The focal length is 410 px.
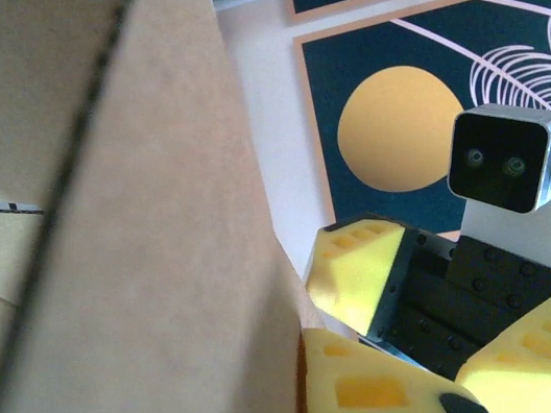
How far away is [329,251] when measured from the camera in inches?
6.94

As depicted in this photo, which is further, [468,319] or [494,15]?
[494,15]

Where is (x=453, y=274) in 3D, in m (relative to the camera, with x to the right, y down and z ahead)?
(0.086, 0.033, 0.198)

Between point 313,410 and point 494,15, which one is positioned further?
point 494,15

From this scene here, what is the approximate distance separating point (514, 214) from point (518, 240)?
12 mm

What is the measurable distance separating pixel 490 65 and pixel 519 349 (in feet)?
1.746

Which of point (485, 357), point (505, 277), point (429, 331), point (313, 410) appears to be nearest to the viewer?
point (313, 410)

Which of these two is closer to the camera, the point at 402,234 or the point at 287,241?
the point at 402,234

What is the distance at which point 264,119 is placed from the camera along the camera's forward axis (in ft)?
2.022

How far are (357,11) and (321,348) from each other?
23.08 inches

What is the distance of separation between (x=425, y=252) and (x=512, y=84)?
17.69 inches

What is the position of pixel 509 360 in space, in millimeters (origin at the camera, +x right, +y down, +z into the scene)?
(68, 45, 118)

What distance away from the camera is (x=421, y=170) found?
1.914 ft

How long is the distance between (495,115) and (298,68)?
0.457m

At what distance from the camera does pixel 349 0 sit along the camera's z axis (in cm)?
57.1

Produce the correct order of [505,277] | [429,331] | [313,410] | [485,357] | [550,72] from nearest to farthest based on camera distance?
[313,410] < [485,357] < [505,277] < [429,331] < [550,72]

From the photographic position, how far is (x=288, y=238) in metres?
0.632

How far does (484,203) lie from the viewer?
0.193m

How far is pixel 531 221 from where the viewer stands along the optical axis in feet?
0.583

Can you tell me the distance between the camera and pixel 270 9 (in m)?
0.594

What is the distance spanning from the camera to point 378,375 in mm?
71

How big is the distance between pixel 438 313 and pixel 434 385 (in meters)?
0.149

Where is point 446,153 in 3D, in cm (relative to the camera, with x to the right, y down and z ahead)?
(24.1, -7.4, 57.3)
